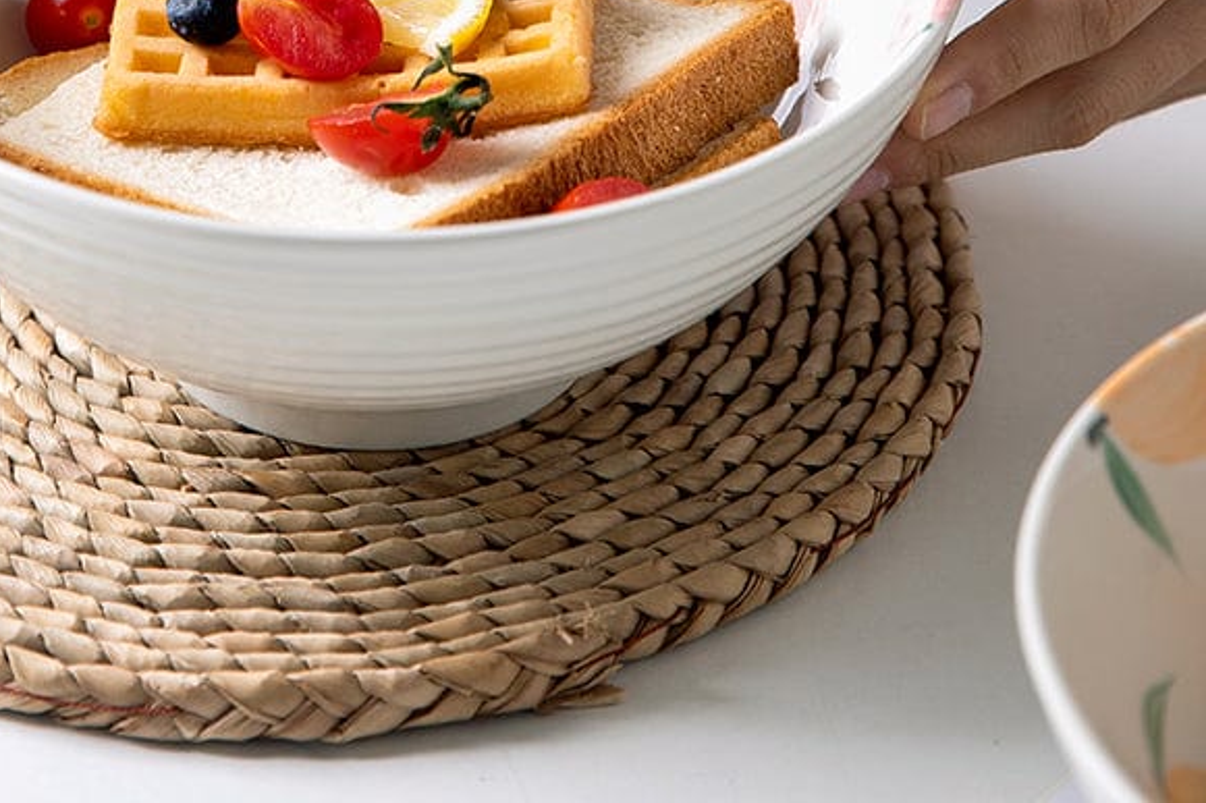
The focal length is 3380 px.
camera depth of the spot at x=715, y=546: 58.5cm
camera range to the waffle at x=281, y=100: 62.7cm
depth reading for the red tomato at x=310, y=19: 62.9cm
the toast slice at x=511, y=171 depth (from camera): 61.9cm
lens-to-straw placemat at x=187, y=511 distance: 59.3cm
